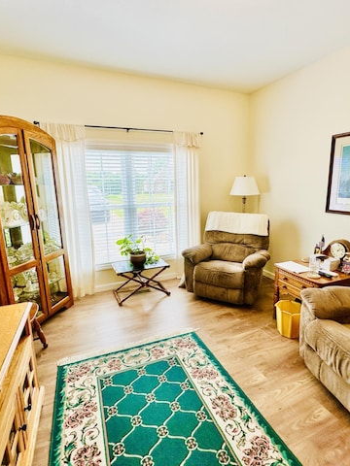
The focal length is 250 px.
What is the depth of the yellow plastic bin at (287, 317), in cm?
234.6
